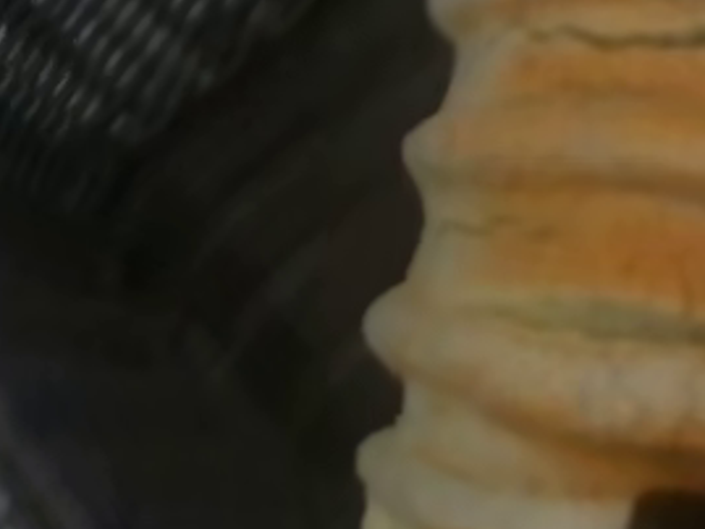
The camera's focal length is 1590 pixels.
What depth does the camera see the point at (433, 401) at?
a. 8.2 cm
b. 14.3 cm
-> b
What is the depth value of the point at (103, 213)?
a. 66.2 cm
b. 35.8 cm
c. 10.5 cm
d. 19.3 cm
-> b
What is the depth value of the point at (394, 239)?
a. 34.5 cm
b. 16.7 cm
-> a
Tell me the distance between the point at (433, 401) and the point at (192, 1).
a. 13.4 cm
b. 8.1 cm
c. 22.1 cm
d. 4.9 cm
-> c
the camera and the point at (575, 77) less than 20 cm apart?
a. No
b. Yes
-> b
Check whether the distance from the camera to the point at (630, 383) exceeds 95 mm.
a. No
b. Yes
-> b
